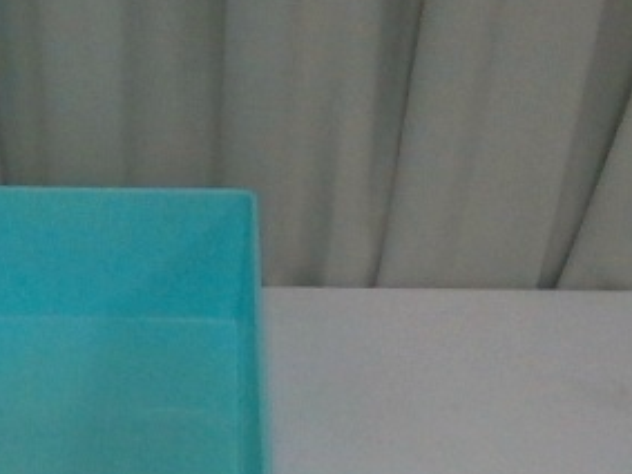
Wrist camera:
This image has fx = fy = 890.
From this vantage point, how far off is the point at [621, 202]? I'd say 0.680 m.
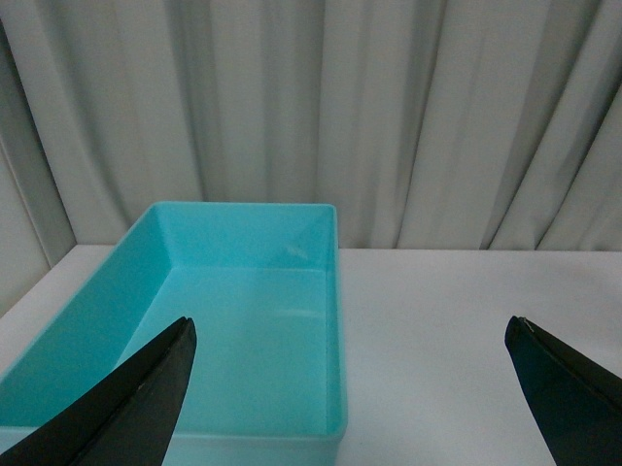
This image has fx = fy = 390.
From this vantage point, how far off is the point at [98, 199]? I'd say 0.550 m.
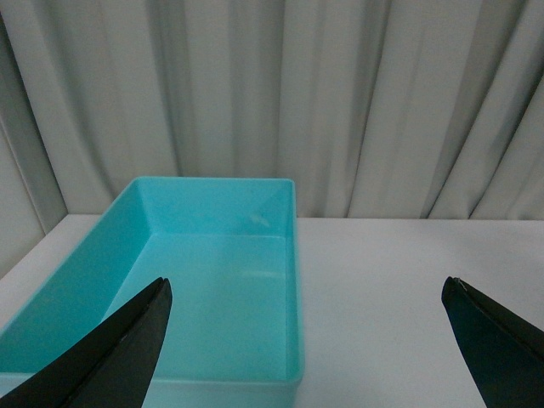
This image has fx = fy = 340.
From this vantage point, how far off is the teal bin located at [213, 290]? I'd say 0.445 m.
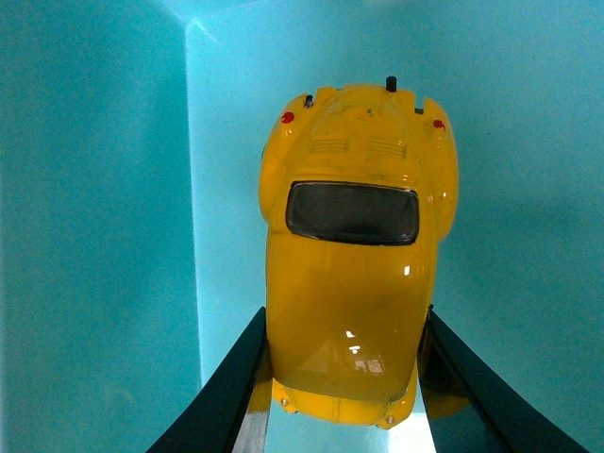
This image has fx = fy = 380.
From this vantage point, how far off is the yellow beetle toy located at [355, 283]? I'd say 0.073 m.
